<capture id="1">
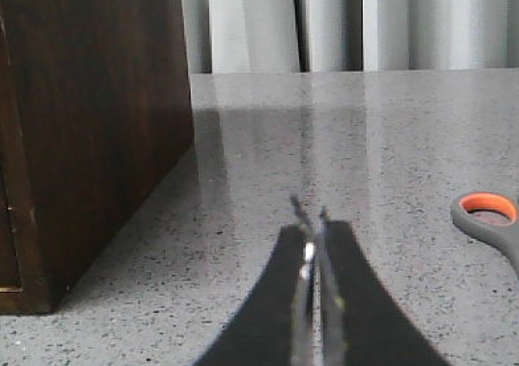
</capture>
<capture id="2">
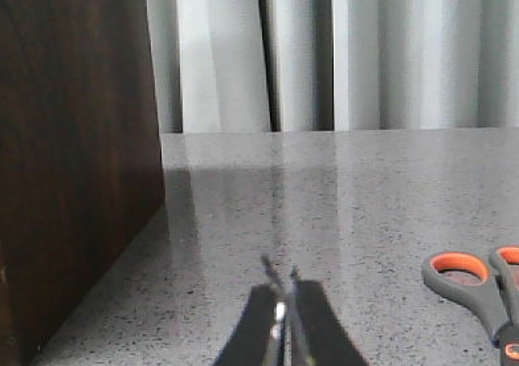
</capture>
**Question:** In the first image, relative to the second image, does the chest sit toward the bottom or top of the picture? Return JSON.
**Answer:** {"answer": "top"}

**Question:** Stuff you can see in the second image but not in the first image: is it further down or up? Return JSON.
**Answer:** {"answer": "up"}

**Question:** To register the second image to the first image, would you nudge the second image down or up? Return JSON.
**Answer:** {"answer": "up"}

